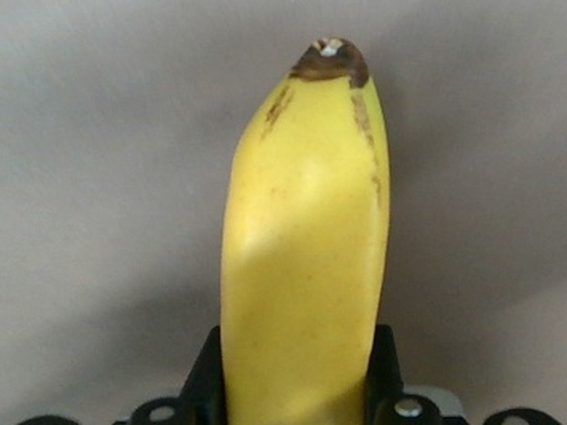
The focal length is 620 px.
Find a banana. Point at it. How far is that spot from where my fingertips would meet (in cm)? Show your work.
Where the fingertips would meet: pixel (301, 362), depth ≈ 16.4 cm
Banana: pixel (305, 234), depth ≈ 12.7 cm
Ahead = object depth − fingertip depth = 12.7 − 16.4 = -3.7 cm
Right of the fingertips ≈ 0.3 cm
Down from the fingertips ≈ -4.1 cm
Total distance = √(ahead² + right² + down²) = √((-3.7)² + 0.3² + (-4.1)²) = 5.5 cm
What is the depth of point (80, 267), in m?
0.161
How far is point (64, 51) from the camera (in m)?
0.149
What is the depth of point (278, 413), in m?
0.133
